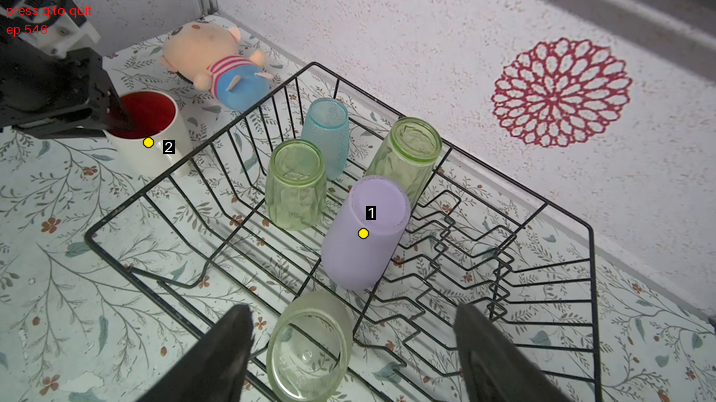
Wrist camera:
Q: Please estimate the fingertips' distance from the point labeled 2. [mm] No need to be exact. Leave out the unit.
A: 343
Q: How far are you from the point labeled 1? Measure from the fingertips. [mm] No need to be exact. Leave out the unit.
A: 143
